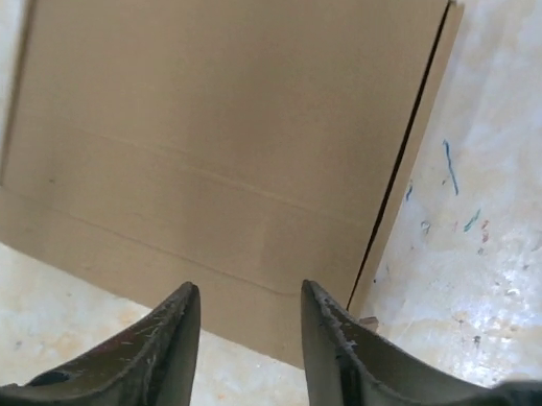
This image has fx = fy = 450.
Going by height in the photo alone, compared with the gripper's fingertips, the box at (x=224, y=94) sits higher.
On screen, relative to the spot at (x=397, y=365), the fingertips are higher.
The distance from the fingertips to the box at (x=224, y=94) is 0.09m.
